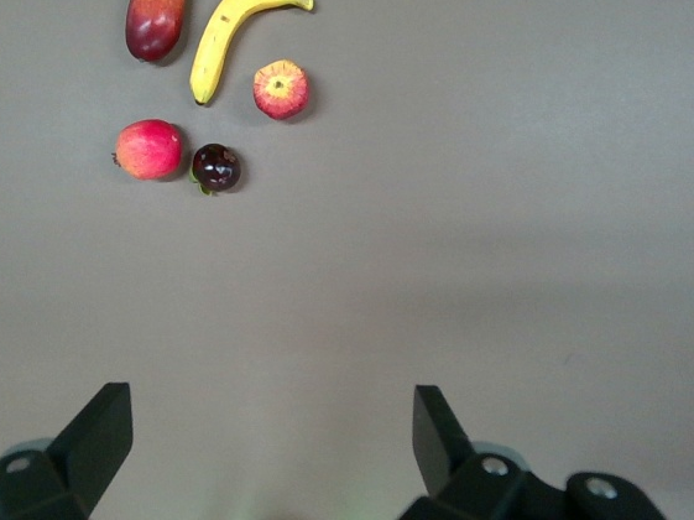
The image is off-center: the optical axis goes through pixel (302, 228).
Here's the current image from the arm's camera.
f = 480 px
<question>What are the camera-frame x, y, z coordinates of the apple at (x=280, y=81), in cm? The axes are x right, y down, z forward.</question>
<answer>[-2.6, -17.2, 56.2]</answer>
